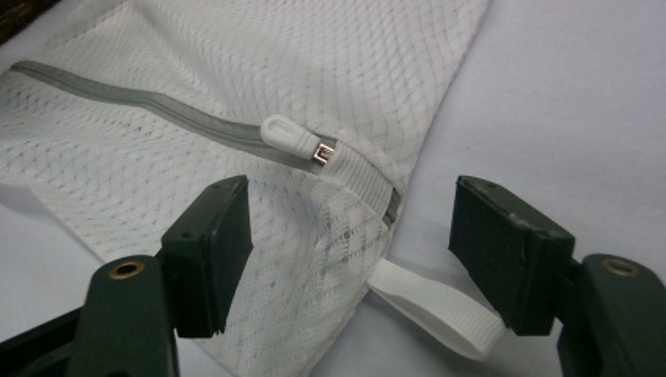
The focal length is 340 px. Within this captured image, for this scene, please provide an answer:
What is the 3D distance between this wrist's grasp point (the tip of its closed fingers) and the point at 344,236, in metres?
0.009

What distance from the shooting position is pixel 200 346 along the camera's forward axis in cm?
12.3

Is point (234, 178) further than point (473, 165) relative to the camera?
No

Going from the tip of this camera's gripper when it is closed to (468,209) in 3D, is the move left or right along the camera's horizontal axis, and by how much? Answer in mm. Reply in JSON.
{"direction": "right", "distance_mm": 29}

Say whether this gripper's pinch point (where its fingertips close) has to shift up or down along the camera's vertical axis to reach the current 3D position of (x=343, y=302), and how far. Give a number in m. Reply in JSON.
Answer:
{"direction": "down", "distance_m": 0.027}

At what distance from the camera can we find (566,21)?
0.153 meters

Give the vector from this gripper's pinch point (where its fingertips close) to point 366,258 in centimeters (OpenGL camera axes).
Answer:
(0.3, -1.5, 0.0)

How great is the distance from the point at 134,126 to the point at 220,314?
14.8 cm

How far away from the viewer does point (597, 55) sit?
139mm

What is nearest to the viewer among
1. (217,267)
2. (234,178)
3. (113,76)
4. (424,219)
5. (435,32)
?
(217,267)

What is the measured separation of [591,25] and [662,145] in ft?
0.219

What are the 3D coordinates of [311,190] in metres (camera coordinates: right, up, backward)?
(-0.007, -0.001, -0.129)

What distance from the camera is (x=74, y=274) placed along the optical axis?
162mm

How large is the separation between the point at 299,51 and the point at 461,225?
0.130 metres

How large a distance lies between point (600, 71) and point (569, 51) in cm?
1.6

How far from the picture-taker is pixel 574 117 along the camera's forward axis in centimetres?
12.8

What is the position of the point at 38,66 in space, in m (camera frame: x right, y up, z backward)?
(-0.191, 0.080, -0.221)

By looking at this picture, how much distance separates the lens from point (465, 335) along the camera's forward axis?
84 mm

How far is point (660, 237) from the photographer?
0.349 ft

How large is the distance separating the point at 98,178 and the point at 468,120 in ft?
0.599

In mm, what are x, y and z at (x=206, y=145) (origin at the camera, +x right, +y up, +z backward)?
(-62, 22, -170)

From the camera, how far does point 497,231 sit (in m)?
0.082

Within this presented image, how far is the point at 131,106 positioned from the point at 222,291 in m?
0.160

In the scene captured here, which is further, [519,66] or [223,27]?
[223,27]

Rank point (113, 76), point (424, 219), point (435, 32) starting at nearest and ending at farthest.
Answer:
1. point (424, 219)
2. point (435, 32)
3. point (113, 76)

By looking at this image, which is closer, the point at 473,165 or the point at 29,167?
the point at 473,165

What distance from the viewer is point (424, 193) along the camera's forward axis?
133mm
